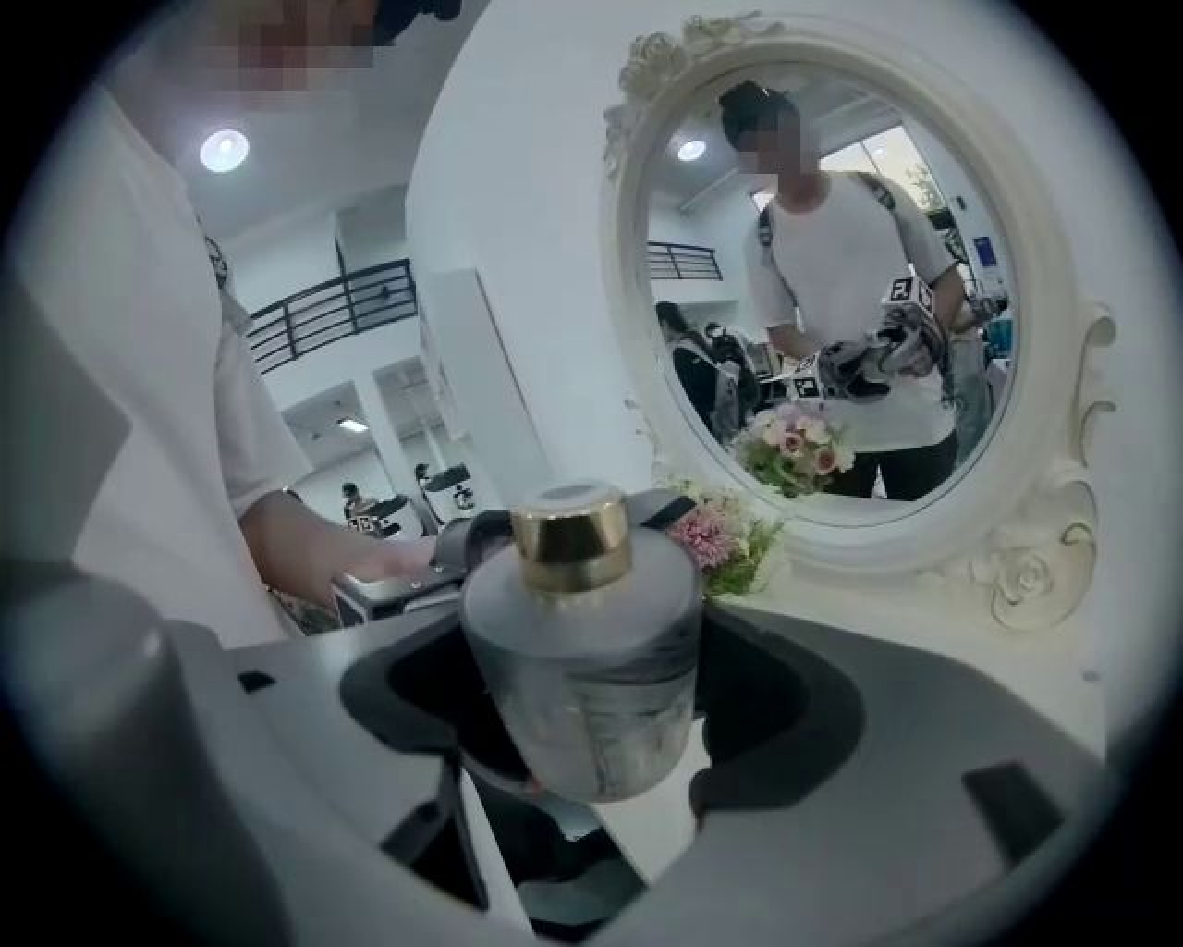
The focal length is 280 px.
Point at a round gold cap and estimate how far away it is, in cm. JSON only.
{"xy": [568, 531], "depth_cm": 6.0}
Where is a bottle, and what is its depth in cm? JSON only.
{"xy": [581, 620], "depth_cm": 6.0}
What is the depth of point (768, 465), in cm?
41.4
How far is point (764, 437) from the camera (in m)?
0.413
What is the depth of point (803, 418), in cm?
37.0
